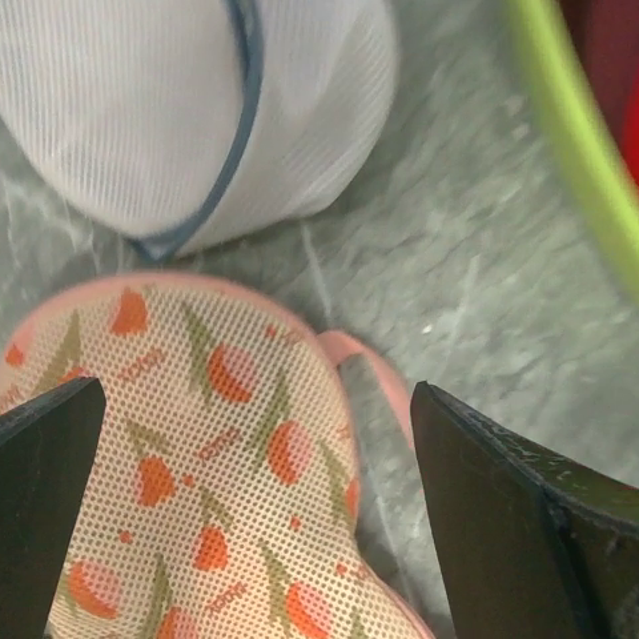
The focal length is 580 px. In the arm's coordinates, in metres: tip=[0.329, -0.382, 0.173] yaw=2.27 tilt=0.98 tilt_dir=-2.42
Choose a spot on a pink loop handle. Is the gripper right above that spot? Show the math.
Pink loop handle: at (341, 345)
Spot straight below the gripper: (278, 384)
Gap right in the picture ≈ 0.031 m
Gap up in the picture ≈ 0.020 m
Picture right, in the arm's axes = (cos(yaw), sin(yaw)) = (cos(2.27), sin(2.27)) = (-0.644, 0.765)
Picture up, in the arm's axes = (-sin(yaw), cos(yaw)) = (-0.765, -0.644)
Move = gap right × picture right + gap up × picture up = 0.031 × (-0.644, 0.765) + 0.020 × (-0.765, -0.644) = (-0.035, 0.011) m
Target = tip + move = (0.329, -0.382) + (-0.035, 0.011) = (0.294, -0.371) m
Length of the move = √((-0.035)² + 0.011²) = 0.037 m
Lined up (within 0.02 m)? 0.037 ≥ 0.02, so no
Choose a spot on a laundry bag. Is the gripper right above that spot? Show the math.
Laundry bag: at (192, 109)
Spot straight below the gripper: (278, 384)
Gap right in the picture ≈ -0.036 m
Gap up in the picture ≈ 0.118 m
Picture right, in the arm's axes = (cos(yaw), sin(yaw)) = (cos(2.27), sin(2.27)) = (-0.644, 0.765)
Picture up, in the arm's axes = (-sin(yaw), cos(yaw)) = (-0.765, -0.644)
Move = gap right × picture right + gap up × picture up = -0.036 × (-0.644, 0.765) + 0.118 × (-0.765, -0.644) = (-0.067, -0.104) m
Target = tip + move = (0.329, -0.382) + (-0.067, -0.104) = (0.262, -0.486) m
Length of the move = √((-0.067)² + (-0.104)²) = 0.124 m
Lined up (within 0.02 m)? 0.124 ≥ 0.02, so no
